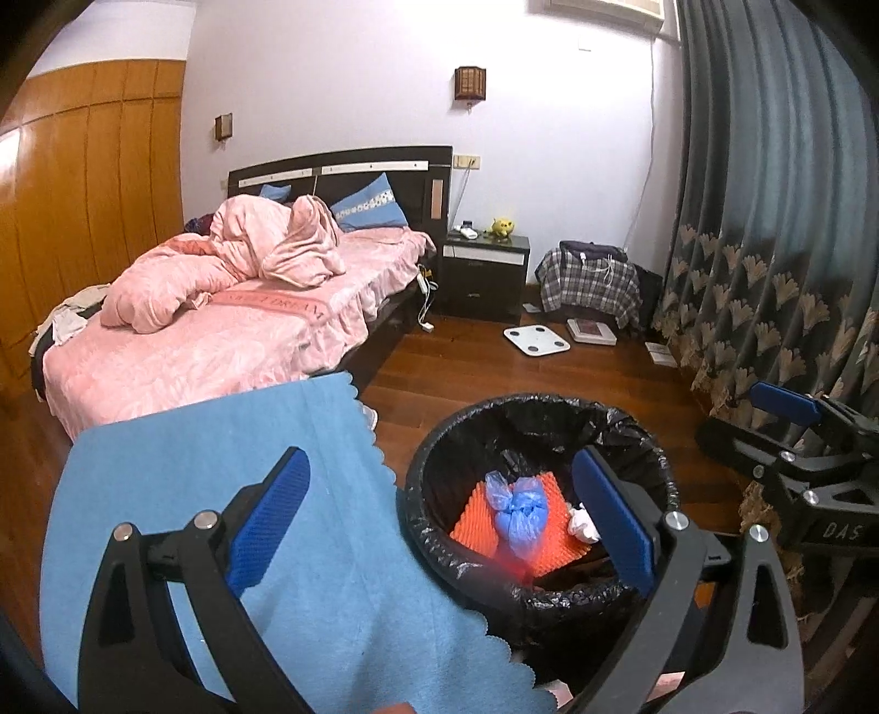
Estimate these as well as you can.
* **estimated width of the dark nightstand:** 49.2 centimeters.
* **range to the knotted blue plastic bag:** 39.9 centimeters.
